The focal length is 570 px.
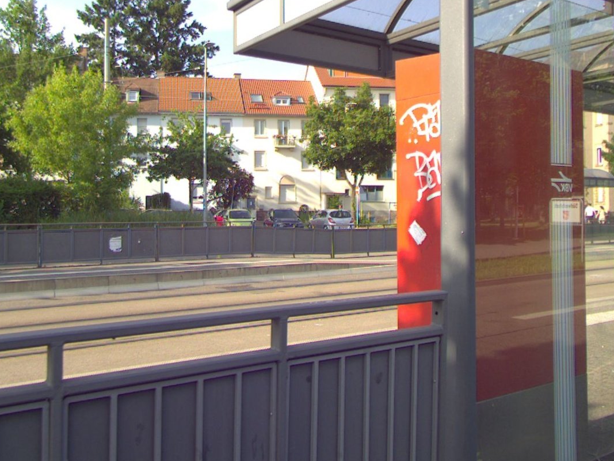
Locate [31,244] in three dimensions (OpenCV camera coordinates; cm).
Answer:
(-617, 32, 1211)

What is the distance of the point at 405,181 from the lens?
2.87 metres

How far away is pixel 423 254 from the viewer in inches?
111

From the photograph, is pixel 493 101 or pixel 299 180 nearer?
pixel 493 101

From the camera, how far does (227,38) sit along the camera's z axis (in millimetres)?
3505

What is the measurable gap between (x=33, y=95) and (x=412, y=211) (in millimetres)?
24265

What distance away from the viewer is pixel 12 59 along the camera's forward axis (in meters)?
36.1

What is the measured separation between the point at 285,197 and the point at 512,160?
170ft

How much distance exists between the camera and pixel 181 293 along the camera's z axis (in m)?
10.1

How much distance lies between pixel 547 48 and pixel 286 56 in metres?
1.78

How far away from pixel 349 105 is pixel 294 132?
1043 centimetres

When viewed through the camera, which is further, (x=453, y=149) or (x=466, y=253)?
(x=466, y=253)

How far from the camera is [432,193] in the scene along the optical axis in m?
2.50

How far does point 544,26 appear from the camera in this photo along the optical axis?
2691mm

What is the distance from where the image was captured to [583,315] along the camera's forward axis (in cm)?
697

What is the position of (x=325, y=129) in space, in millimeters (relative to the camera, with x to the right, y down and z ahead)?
(1428, -7686, 44951)

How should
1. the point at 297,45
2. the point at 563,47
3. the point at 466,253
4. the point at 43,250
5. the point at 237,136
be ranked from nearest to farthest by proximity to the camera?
1. the point at 466,253
2. the point at 563,47
3. the point at 297,45
4. the point at 43,250
5. the point at 237,136

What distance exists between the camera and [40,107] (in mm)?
23714

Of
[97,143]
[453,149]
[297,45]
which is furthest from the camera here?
[97,143]

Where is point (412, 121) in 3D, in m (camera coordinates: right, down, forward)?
(0.50, -0.51, 2.80)

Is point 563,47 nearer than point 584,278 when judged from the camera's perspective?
Yes

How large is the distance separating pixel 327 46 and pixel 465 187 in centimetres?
206

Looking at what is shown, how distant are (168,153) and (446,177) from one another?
29.7 metres
